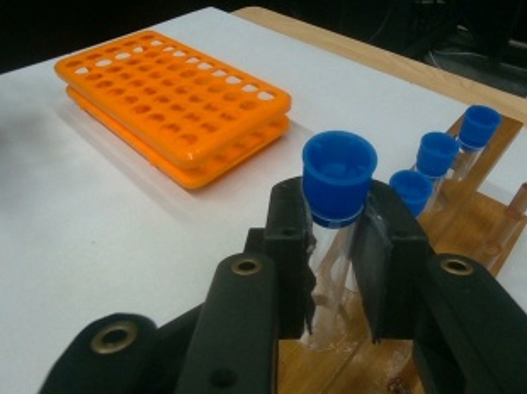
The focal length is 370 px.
If each had a box made to fit it snugly and you swapped their boxes, which would rattle around loosely, the orange rack @ (x=192, y=111) or the blue cap @ (x=483, y=118)? Return JSON. Answer: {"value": "the blue cap"}
Would the blue cap @ (x=483, y=118) fit inside a box that only just holds the orange rack @ (x=192, y=111)? Return JSON. Answer: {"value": "yes"}
